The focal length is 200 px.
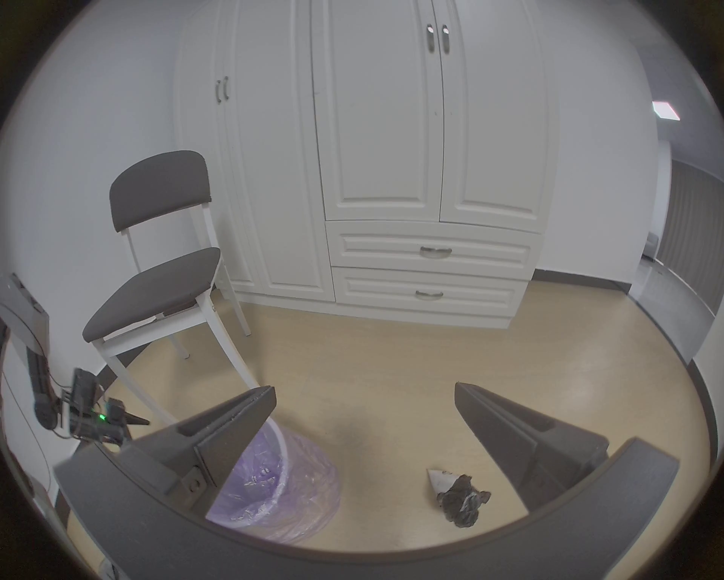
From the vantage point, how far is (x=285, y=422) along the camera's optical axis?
1.631ft

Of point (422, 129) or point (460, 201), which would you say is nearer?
point (422, 129)

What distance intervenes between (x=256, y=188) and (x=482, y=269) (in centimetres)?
91.8

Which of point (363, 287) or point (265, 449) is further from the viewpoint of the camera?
point (363, 287)

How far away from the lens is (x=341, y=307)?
91.0 cm

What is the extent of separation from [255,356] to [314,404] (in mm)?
342

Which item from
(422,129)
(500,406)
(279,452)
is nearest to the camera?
(500,406)

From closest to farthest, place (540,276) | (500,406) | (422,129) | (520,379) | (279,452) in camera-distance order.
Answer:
(500,406) < (279,452) < (422,129) < (520,379) < (540,276)

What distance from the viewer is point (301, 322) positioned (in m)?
0.898

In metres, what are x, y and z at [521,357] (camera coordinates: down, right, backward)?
(0.270, 0.641, -0.628)

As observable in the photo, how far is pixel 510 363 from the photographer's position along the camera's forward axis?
0.614m

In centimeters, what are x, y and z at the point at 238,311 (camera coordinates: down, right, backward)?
(9.2, -53.0, -75.2)

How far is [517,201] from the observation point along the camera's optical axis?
0.499 metres

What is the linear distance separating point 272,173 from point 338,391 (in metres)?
0.805

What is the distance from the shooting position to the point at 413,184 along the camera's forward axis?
1.846 feet

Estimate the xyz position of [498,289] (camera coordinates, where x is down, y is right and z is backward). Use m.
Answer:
(-0.004, 0.532, -0.670)

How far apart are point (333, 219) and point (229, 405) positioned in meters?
0.687

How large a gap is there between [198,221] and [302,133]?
72.5cm

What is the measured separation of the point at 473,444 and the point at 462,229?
2.145 ft

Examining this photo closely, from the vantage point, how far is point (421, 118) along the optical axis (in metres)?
0.448

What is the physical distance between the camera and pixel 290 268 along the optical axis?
0.839 m

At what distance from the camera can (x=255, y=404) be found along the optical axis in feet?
0.224
